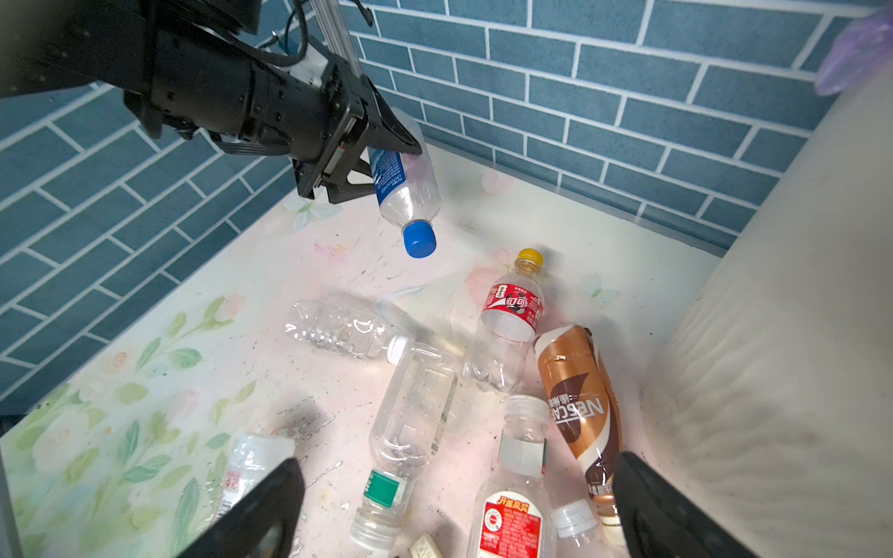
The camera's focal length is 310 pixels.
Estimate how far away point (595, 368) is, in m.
0.283
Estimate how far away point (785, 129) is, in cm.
29.4
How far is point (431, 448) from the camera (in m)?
0.292
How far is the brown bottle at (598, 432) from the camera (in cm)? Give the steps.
Actual span ≈ 4.6 cm
Edge pixels: (567, 443), (620, 426)
Apparent span = √((620 - 567)² + (443 - 426)²) = 56 px
Distance = focal length · actual span / apparent span = 310 · 4.6 / 56 = 25.5 cm
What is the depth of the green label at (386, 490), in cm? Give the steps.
Actual span ≈ 3.1 cm
Edge pixels: (366, 483), (400, 495)
Apparent span = √((400 - 366)² + (495 - 483)²) = 36 px
Distance = focal length · actual span / apparent span = 310 · 3.1 / 36 = 26.7 cm
